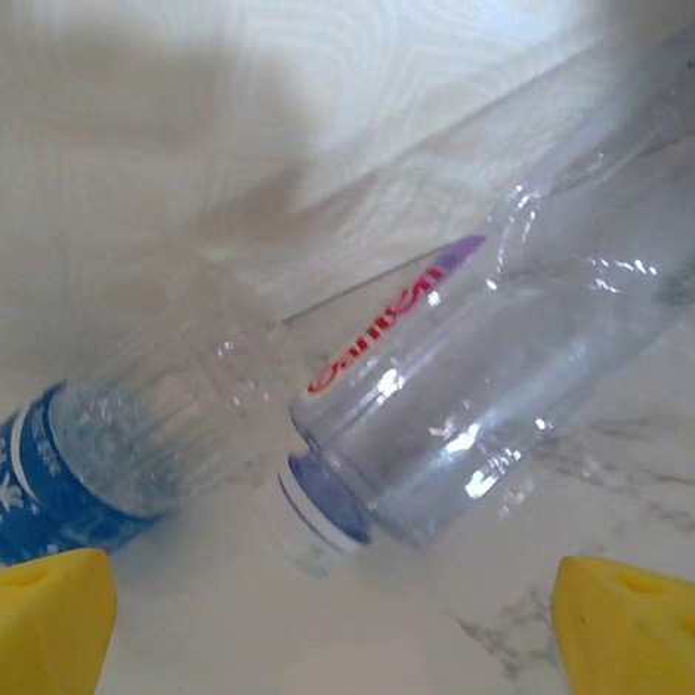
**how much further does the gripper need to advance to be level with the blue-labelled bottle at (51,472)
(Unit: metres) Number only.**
0.086

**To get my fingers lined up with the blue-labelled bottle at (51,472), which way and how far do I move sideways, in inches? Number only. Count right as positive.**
-3.7

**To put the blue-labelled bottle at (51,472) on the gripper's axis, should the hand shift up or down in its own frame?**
down

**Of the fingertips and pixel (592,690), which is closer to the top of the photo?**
the fingertips

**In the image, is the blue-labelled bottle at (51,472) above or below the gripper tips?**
above

